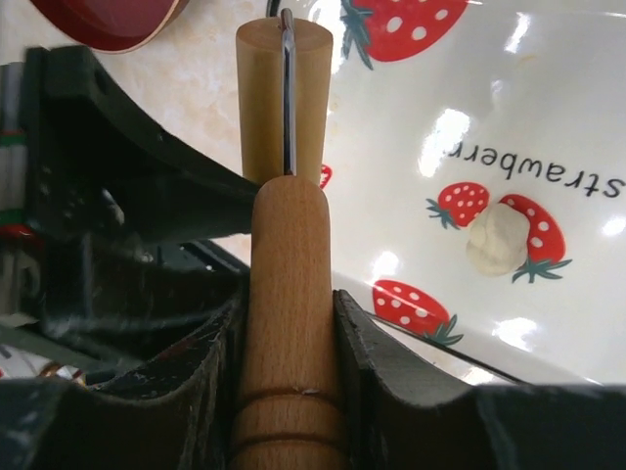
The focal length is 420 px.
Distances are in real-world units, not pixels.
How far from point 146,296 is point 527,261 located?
25.4 centimetres

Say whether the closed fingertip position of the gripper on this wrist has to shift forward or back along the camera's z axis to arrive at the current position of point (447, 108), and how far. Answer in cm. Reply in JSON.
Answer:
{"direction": "forward", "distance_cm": 11.7}

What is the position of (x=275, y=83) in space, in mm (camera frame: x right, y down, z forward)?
(-15, -59, 165)

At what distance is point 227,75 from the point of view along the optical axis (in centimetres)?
35.0

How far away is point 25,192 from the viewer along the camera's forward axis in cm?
10.5

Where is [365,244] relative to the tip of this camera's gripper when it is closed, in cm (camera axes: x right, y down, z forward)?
(5.0, -1.4, 20.5)

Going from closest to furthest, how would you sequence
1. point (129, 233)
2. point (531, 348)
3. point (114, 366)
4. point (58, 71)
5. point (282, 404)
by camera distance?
point (282, 404)
point (58, 71)
point (114, 366)
point (129, 233)
point (531, 348)

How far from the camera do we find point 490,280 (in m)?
0.307

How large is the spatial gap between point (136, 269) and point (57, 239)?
0.86 inches

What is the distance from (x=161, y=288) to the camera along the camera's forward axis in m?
0.128

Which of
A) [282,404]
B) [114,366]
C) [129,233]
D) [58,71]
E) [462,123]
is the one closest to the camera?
[282,404]

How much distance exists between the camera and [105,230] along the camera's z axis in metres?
0.147

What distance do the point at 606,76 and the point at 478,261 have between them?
0.135 m

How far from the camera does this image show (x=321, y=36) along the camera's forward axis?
0.169 metres

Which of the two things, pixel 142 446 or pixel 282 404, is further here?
pixel 282 404

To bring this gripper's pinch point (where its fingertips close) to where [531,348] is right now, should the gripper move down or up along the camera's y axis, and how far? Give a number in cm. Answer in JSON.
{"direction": "down", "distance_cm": 6.2}

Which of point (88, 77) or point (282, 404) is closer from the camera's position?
point (282, 404)

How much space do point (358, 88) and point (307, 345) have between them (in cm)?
22.5

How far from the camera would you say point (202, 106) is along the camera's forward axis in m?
0.383

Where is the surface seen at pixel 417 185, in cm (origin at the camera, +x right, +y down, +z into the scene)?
(7.4, -3.5, 30.2)

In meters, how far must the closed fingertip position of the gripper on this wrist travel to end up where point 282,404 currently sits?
0.055

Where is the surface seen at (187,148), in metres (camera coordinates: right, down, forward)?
(-0.048, -0.033, 0.160)

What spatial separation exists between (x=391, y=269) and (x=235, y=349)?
257 mm

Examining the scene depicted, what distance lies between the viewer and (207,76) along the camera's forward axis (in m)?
0.363

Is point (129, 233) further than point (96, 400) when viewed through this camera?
Yes

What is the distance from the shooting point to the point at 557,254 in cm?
27.3

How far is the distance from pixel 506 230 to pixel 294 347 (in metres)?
0.215
